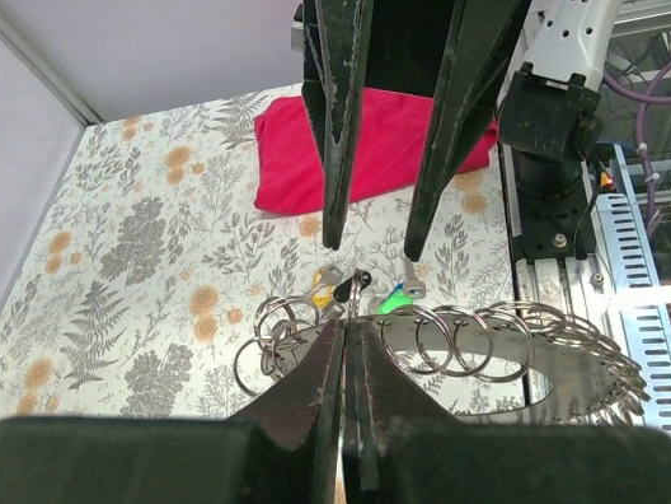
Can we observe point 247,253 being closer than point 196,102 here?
Yes

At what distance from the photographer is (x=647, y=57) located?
0.635 metres

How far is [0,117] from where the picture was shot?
79.3 cm

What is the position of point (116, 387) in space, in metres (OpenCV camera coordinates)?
(-0.259, 0.160, 0.586)

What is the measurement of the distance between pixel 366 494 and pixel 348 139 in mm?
103

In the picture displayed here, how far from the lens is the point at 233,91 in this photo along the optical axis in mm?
875

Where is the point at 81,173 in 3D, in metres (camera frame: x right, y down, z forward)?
(-0.424, -0.130, 0.844)

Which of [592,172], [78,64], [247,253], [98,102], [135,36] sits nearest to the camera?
[592,172]

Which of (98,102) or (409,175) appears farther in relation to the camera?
(98,102)

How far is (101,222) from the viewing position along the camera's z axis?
0.760 m

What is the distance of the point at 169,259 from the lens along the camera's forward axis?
673mm

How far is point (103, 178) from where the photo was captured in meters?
0.816

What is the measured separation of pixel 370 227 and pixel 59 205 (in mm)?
536

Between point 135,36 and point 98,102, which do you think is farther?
point 98,102

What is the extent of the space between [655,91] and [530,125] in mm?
300

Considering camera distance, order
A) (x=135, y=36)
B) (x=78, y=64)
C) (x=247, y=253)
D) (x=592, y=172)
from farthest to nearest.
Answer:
(x=78, y=64), (x=135, y=36), (x=247, y=253), (x=592, y=172)

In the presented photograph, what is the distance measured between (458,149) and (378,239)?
0.422 metres

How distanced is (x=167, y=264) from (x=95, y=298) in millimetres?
109

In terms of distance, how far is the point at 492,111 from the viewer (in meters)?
0.172

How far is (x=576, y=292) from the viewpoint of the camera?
1.569ft

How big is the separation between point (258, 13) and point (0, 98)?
0.428 m

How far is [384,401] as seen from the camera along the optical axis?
83 millimetres

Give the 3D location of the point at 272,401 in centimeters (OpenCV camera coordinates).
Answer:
(-1.1, 2.5, 8.4)
